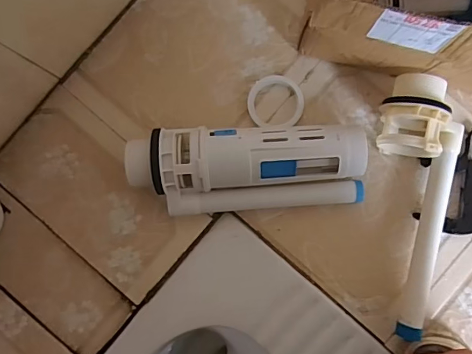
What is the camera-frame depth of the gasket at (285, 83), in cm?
55.7
